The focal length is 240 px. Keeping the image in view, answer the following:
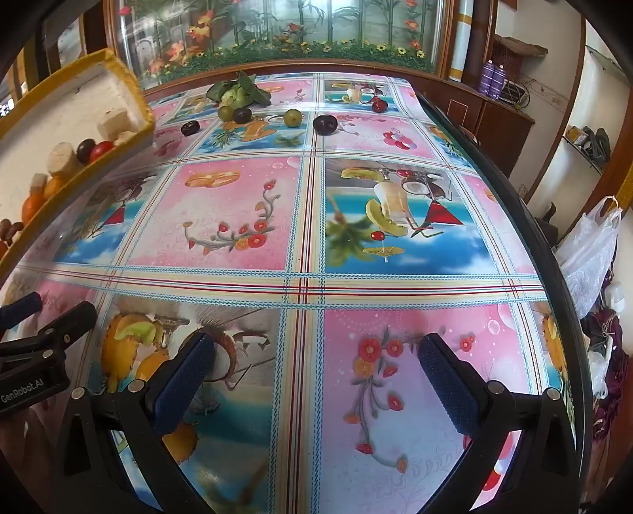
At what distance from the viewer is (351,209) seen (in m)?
0.170

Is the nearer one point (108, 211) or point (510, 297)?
point (510, 297)

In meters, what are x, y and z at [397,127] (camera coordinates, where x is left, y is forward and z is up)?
(-0.110, 0.274, 0.182)

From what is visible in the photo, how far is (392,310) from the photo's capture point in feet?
0.406

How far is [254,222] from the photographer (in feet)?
0.536

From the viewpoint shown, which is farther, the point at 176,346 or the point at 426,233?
the point at 426,233

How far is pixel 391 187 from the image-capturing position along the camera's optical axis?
0.618ft

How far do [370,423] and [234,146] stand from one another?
27.2 centimetres

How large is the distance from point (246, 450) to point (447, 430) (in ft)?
0.307

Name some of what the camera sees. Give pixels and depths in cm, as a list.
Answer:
- tablecloth (308, 277): 13.7 cm

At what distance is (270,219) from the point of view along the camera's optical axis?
164 millimetres

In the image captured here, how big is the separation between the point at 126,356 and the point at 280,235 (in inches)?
4.95

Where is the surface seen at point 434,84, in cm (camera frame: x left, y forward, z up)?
(-61.7, 87.9, 92.5)

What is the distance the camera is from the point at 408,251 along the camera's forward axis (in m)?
0.148

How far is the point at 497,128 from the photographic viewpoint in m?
0.863

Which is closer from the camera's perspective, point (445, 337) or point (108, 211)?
point (445, 337)

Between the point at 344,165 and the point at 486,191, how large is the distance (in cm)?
15.0

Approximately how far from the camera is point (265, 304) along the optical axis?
4.99 inches
